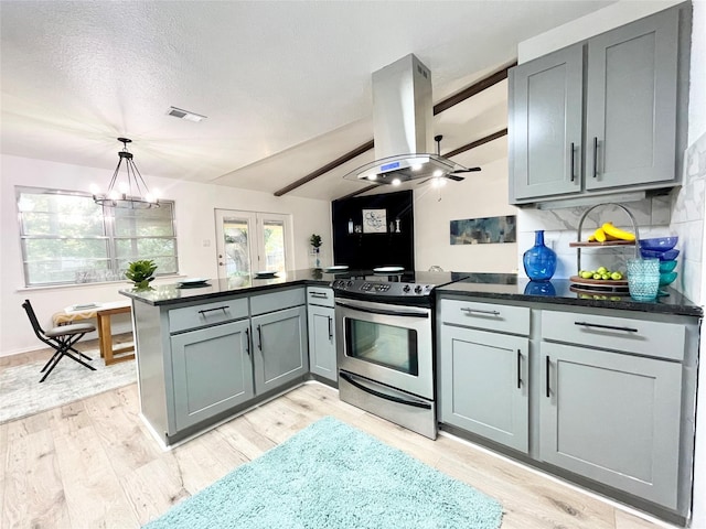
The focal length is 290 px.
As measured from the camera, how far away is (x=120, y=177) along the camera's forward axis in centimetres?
437

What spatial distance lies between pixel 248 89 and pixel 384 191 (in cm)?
513

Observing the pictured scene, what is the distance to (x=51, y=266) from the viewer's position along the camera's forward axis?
12.8 ft

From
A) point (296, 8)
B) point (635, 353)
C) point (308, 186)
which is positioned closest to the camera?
point (635, 353)

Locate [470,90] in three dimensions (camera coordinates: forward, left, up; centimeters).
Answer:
(324, -131, 193)

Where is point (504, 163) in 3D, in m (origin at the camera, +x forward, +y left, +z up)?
(5.60, -2.92, 1.94)

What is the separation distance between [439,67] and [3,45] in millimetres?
2887

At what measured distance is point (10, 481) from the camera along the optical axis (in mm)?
1558

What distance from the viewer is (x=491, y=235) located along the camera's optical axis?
579 centimetres

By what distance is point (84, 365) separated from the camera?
10.1 ft

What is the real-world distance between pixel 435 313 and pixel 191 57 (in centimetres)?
238

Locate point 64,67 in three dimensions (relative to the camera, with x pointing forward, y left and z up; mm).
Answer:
(2008, 1989, 1358)

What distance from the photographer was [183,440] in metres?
1.84

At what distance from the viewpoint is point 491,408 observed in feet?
5.24

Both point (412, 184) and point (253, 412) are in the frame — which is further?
point (412, 184)

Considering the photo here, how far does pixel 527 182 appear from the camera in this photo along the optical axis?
1794 mm

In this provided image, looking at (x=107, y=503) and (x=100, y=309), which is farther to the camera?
(x=100, y=309)

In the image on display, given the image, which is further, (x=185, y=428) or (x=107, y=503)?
(x=185, y=428)

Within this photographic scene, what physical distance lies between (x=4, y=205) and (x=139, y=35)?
3.49 m

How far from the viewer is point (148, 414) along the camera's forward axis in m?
2.04

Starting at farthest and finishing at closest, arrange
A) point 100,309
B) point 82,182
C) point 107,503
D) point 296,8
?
1. point 82,182
2. point 100,309
3. point 296,8
4. point 107,503

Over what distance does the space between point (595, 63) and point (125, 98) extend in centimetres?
334

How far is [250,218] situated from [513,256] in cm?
521
